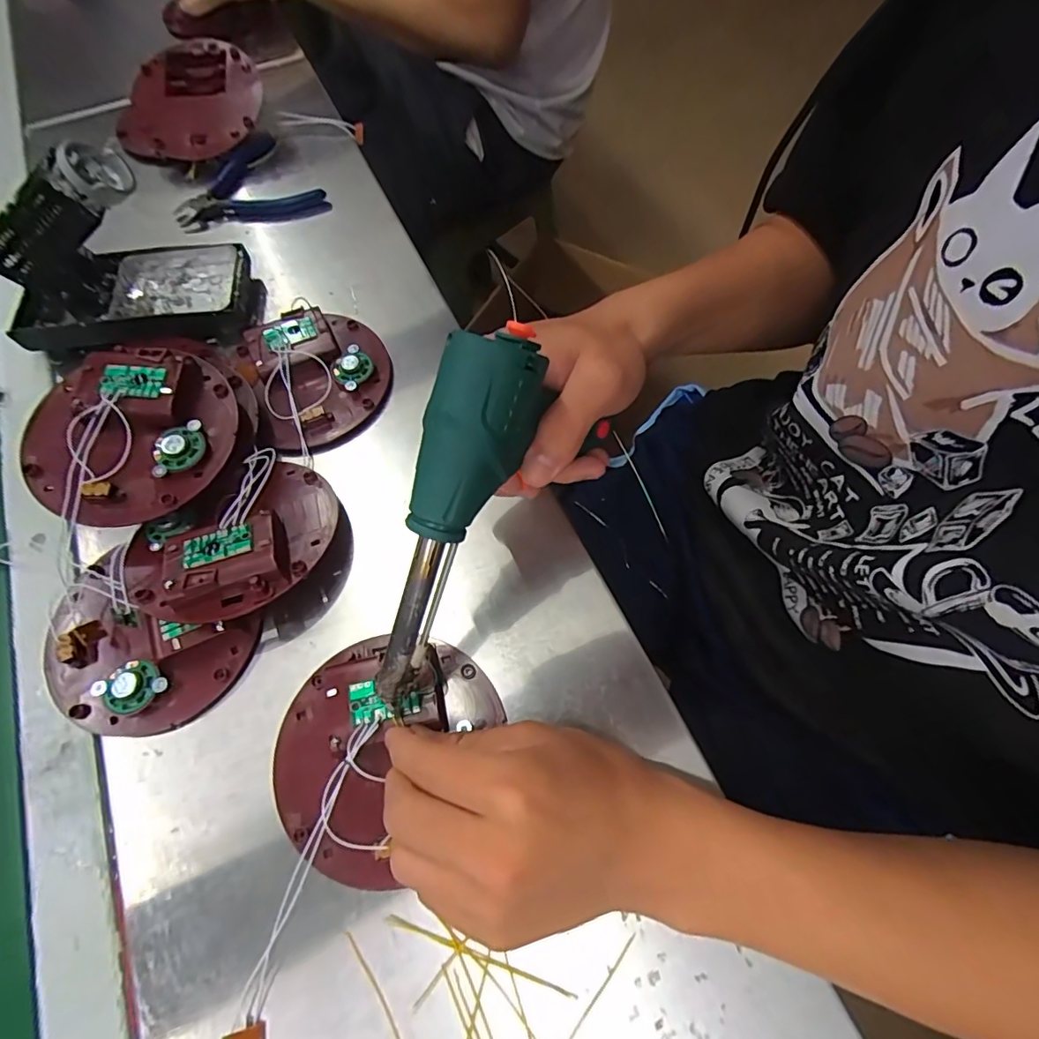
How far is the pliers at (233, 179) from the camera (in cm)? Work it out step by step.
Edge pixels: (180, 227), (274, 137)
Real size parallel to the image plane ≈ 11.9 cm
Apparent size = sqrt((274 - 180)^2 + (227 - 137)^2) = 130 px
Focal length ≈ 520 px
Depth = focal length * real size / apparent size = 520 * 11.9 / 130 = 47.6 cm
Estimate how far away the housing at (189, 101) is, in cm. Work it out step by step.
Edge pixels: (122, 112), (261, 111)
Real size parallel to the image plane ≈ 13.2 cm
Apparent size = sqrt((261 - 122)^2 + (112 - 111)^2) = 139 px
Depth = focal length * real size / apparent size = 520 * 13.2 / 139 = 49.4 cm
